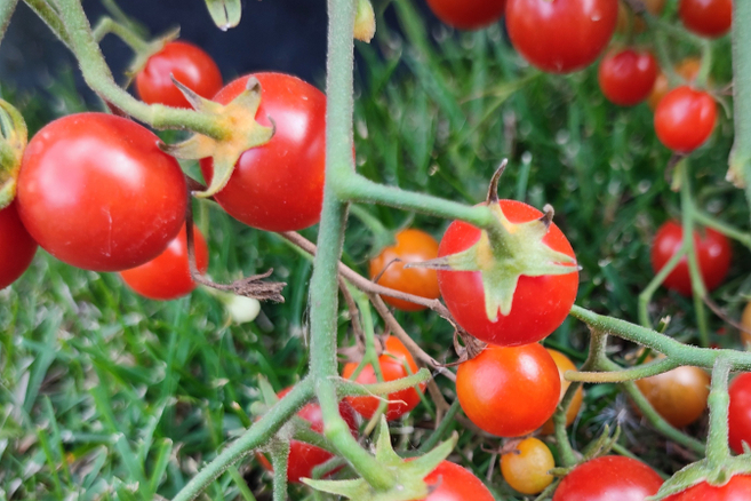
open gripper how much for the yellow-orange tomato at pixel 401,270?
roughly 19 millimetres
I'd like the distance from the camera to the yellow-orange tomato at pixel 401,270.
roughly 227 millimetres
